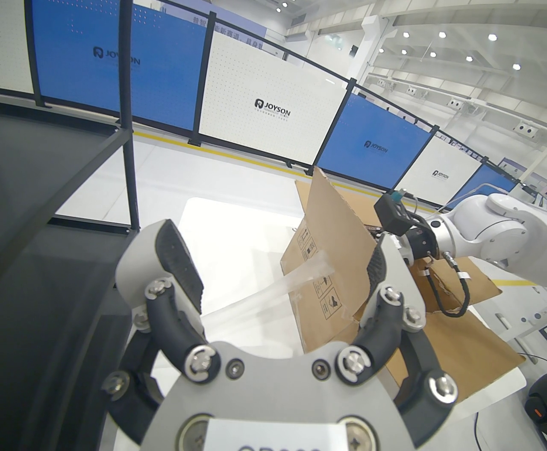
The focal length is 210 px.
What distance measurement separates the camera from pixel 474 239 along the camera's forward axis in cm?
30.4

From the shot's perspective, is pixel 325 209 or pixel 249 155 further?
pixel 249 155

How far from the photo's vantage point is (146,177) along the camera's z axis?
1561mm

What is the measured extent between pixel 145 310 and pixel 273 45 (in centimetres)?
246.6

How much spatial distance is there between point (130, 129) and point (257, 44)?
1979 mm

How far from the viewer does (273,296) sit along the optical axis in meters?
0.439

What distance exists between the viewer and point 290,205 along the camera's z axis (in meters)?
1.990

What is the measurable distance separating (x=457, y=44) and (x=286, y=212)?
561.7 cm

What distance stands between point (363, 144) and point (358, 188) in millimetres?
601

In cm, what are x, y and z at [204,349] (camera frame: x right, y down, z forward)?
(-2.3, 3.8, 6.2)

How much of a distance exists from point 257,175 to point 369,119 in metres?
1.517

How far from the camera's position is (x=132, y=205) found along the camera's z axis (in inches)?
24.71

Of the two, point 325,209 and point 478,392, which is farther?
point 478,392

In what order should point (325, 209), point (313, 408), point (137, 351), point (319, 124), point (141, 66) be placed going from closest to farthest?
point (313, 408), point (137, 351), point (325, 209), point (141, 66), point (319, 124)

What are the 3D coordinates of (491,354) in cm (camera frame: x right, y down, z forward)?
(32.9, 19.9, 27.9)

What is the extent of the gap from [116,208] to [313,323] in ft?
4.659

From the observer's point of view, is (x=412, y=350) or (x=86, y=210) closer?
(x=412, y=350)

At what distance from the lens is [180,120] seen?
82.24 inches

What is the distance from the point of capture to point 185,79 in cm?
186.5

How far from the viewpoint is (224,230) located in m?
0.552

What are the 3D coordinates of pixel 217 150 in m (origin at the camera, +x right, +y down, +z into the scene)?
(-0.689, -0.869, 2.319)

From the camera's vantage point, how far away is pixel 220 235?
534mm

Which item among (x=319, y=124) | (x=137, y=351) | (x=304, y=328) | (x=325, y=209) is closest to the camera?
(x=137, y=351)
